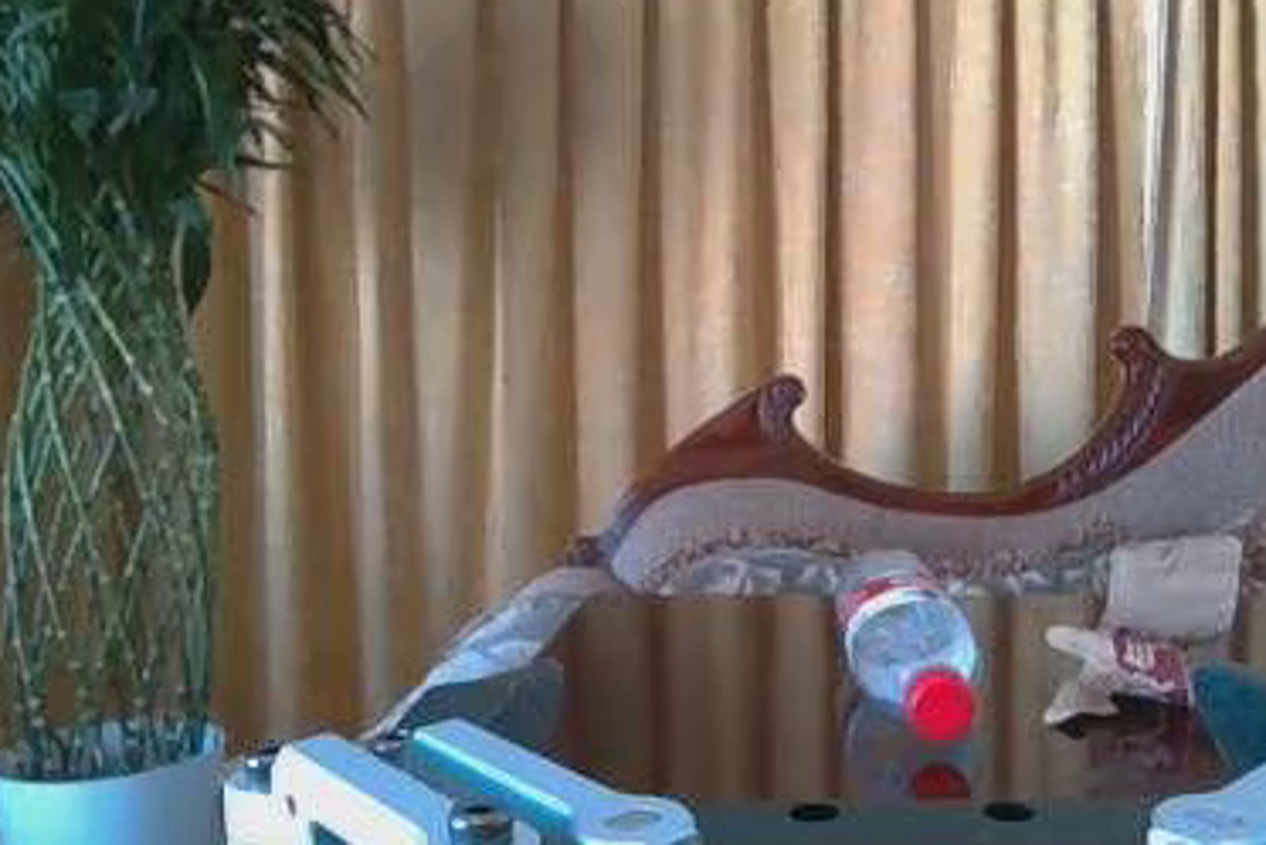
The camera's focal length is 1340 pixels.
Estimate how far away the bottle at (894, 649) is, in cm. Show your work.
Real size ≈ 7.1 cm
Edges: (846, 659), (973, 635)
Size in the image = √((973 - 846)² + (659 - 635)²) = 129 px
Depth = focal length · real size / size in the image = 1340 · 7.1 / 129 = 73.8 cm
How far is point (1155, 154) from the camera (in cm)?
262.2
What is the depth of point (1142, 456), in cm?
213.2
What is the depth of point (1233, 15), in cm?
263.6
